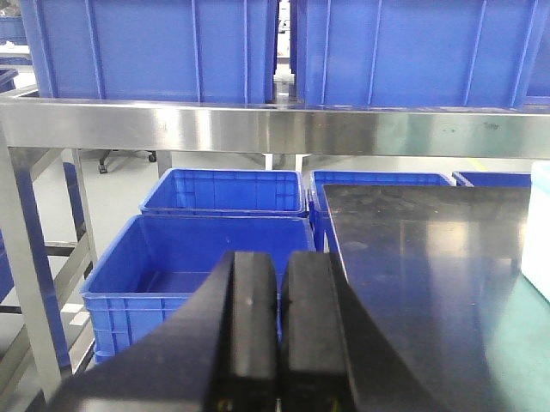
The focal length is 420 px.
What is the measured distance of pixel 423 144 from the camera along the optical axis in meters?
0.565

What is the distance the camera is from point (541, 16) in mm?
559

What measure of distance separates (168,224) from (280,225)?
0.272m

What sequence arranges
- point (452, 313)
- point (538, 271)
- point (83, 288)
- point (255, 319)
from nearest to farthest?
point (255, 319) < point (452, 313) < point (538, 271) < point (83, 288)

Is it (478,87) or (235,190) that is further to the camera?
(235,190)

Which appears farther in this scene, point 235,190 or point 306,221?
point 235,190

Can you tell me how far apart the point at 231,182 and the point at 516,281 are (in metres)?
1.033

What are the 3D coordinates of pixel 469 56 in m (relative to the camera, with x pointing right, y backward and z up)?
(0.279, -0.583, 0.181)

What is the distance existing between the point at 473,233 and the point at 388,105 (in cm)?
22.7

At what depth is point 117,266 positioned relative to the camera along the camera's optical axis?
34.32 inches

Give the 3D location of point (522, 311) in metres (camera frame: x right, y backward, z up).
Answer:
(0.206, -0.343, -0.098)

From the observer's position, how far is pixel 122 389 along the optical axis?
59 millimetres

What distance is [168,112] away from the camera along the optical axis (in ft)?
1.793

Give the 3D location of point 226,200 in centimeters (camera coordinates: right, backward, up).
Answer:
(-12.5, -137.1, -3.9)

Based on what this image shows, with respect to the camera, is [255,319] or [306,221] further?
[306,221]

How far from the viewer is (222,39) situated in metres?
0.561

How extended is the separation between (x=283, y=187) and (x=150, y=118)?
850mm

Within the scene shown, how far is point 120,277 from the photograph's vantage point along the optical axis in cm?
88.0

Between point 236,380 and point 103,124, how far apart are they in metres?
0.528

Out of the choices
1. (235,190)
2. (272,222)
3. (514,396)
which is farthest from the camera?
(235,190)

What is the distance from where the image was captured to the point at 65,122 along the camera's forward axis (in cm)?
54.7

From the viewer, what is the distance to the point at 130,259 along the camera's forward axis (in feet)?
3.090
